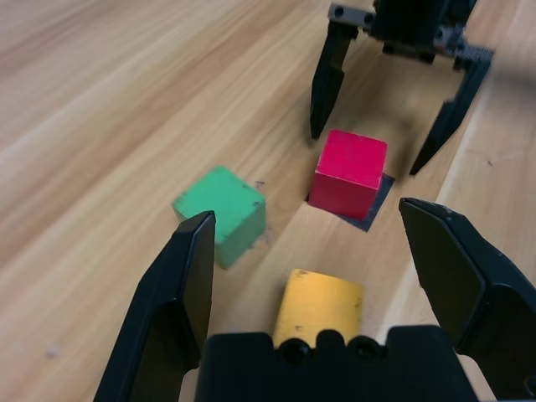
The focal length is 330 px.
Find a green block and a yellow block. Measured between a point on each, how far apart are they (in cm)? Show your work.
Green block: pixel (239, 205), depth ≈ 19.2 cm
Yellow block: pixel (321, 301), depth ≈ 16.4 cm
Gap across the image ≈ 6.4 cm
Depth gap = 19.2 − 16.4 = 2.8 cm
Distance = √(gap across the image² + depth gap²) = √(6.4² + 2.8²) = 7.0 cm
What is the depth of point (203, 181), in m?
0.20
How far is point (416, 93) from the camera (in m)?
0.30
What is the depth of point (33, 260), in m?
0.22
